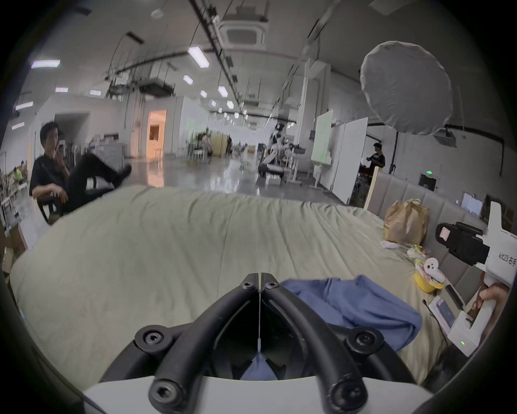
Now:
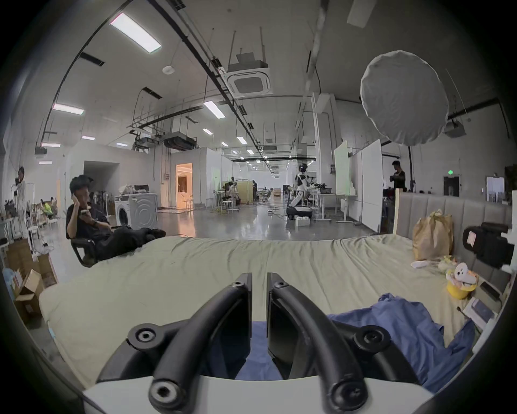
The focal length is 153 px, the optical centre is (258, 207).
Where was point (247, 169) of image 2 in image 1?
[224, 123]
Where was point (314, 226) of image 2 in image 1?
[284, 186]
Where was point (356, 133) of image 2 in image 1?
[343, 107]
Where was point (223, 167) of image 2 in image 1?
[199, 117]
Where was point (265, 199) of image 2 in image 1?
[238, 154]
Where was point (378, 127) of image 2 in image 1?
[371, 103]
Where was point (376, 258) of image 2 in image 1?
[346, 228]
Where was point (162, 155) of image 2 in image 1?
[135, 101]
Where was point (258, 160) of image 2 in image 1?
[236, 114]
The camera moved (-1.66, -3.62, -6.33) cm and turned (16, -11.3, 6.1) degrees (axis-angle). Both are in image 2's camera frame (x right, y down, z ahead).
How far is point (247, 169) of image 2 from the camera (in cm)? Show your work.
In image 1: (224, 123)
Lens distortion: too large to triangulate
Depth ≈ 760.1 cm
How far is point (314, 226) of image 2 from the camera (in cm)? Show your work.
In image 1: (284, 186)
Lens distortion: small
Without the rotation = (284, 186) rotated by (-16, 11.3, -6.1) degrees = (316, 225)
Shift in x = 316 − 314 = 2 px, too small to triangulate
Depth ≈ 347.3 cm
